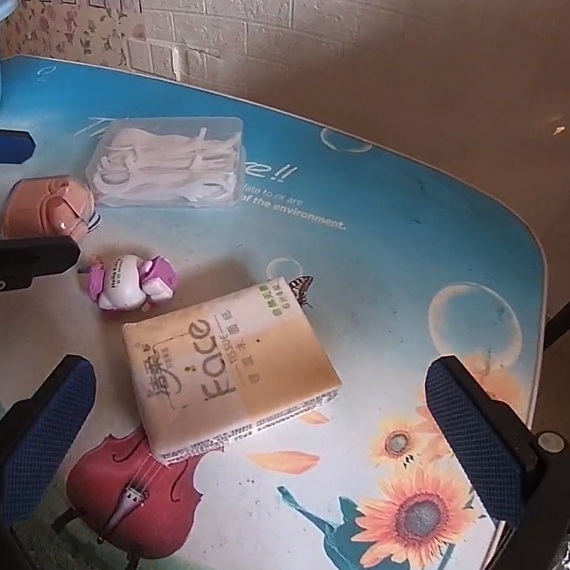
[INFO] the tiny pink toy at (132, 283) width across (millimeters): 22
[INFO] sensor-to-tiny pink toy at (132, 283) distance (millimeters): 147
